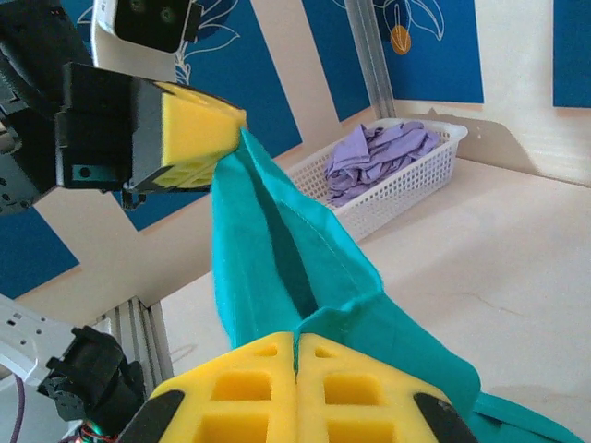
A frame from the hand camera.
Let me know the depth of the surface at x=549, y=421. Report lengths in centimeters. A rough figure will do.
roughly 32 centimeters

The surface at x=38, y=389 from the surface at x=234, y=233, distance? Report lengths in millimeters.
roughly 430 millimeters

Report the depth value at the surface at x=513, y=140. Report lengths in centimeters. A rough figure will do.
roughly 66 centimeters

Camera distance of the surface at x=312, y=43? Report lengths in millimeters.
roughly 779 millimeters

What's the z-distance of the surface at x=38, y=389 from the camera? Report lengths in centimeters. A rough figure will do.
roughly 42 centimeters

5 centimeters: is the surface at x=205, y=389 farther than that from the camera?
yes

